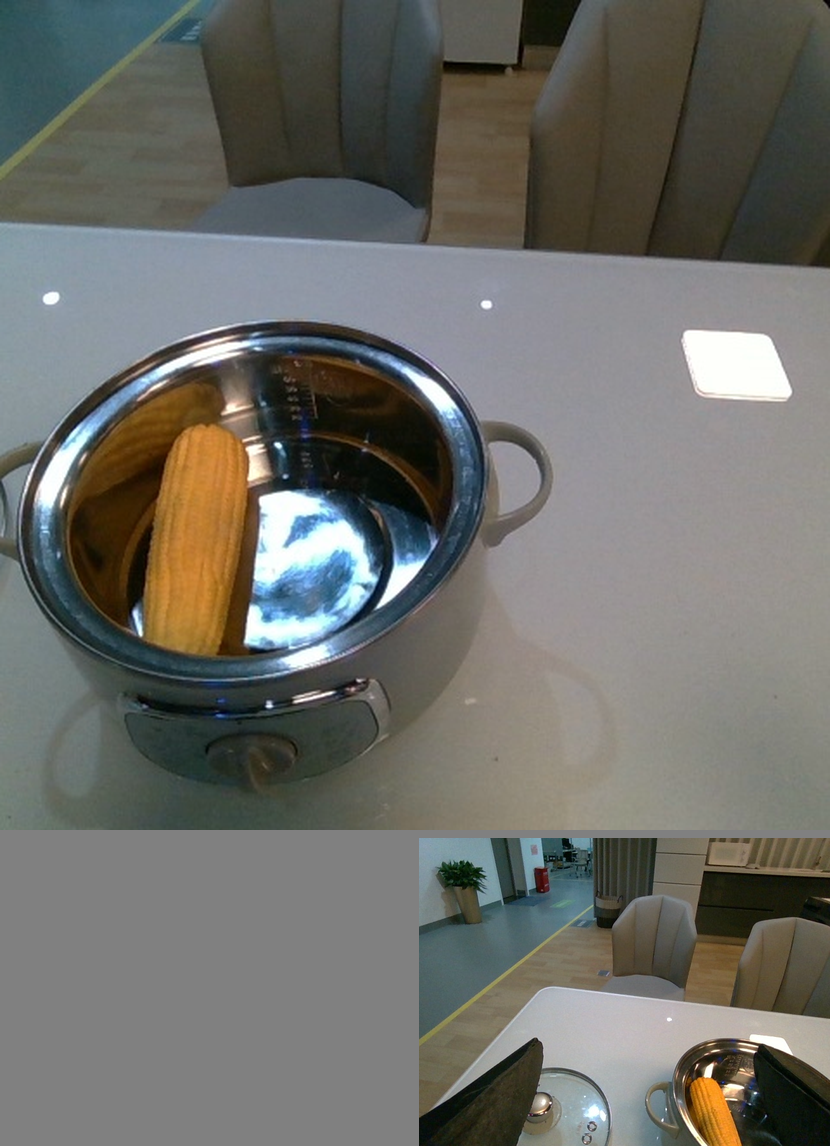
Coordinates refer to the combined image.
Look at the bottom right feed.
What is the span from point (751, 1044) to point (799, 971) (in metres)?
0.906

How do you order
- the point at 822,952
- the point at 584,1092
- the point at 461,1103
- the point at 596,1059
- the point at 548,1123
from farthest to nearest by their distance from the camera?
the point at 822,952 > the point at 596,1059 > the point at 584,1092 > the point at 548,1123 > the point at 461,1103

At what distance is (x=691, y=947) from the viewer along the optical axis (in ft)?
4.435

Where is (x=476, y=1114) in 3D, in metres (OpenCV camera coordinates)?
(-0.036, 0.029, 0.062)

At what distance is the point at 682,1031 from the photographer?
683mm

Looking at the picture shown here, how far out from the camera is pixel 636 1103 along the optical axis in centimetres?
49.1

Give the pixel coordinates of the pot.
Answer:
[662, 1120]

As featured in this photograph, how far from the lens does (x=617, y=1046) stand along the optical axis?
62.8cm

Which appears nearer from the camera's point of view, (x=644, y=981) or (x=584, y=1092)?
(x=584, y=1092)

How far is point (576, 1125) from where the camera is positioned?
0.433 meters

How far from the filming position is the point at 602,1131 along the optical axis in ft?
1.426

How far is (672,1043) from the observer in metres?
0.648

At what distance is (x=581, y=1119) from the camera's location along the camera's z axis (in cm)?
44.4

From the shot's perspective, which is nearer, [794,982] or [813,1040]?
[813,1040]

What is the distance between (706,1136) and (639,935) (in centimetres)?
129.8

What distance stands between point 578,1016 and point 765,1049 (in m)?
0.662

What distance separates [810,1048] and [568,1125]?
1.997 ft

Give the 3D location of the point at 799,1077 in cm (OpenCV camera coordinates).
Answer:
(5.4, 2.5, 7.8)
